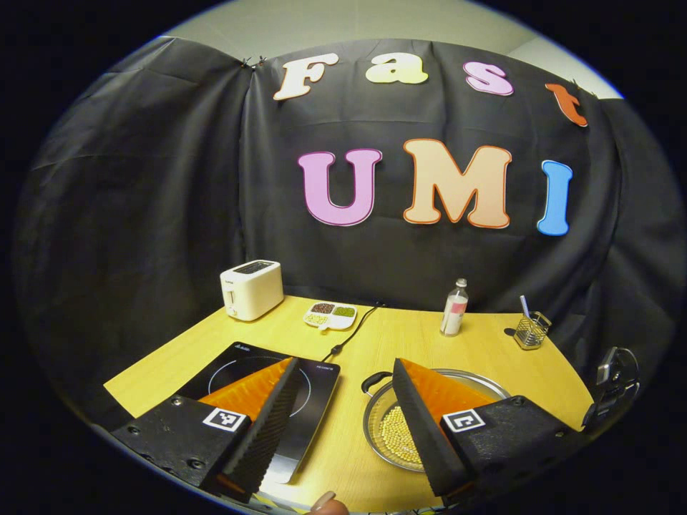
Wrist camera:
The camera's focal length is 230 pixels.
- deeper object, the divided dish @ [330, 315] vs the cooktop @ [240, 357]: the divided dish
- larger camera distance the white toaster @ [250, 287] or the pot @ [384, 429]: the white toaster
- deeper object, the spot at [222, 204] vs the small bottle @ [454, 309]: the spot at [222, 204]
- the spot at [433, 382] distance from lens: 0.11 meters
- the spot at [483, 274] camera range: 0.67 meters
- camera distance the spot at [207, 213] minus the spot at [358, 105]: 0.10 meters
